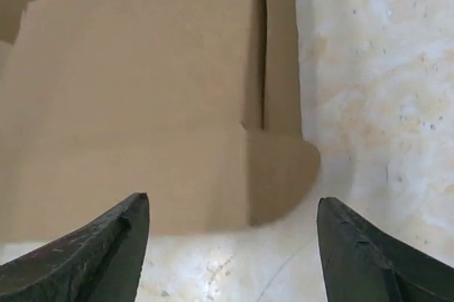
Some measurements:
How far left or right of the fingertips is the brown cardboard box seen at x=151, y=81? Reply in plain English.
Answer:
57 millimeters left or so.
the depth at the brown cardboard box seen at x=151, y=81? Reply in plain English.
Answer:
About 305 millimeters.
